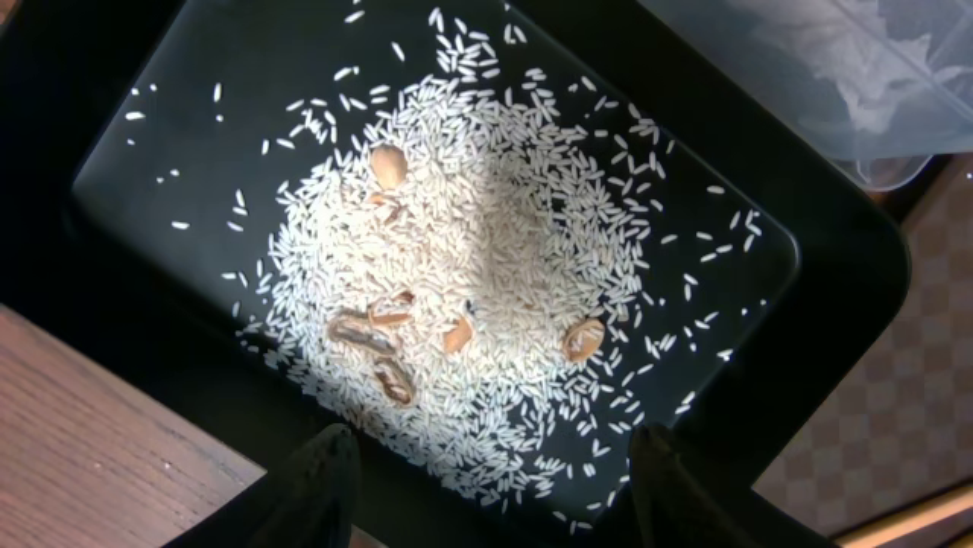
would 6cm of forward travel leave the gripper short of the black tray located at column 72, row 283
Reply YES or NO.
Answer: YES
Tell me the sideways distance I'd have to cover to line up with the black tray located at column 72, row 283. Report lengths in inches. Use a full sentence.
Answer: Centering the tool tip on the black tray located at column 72, row 283 calls for a sideways translation of 5.7in to the left.
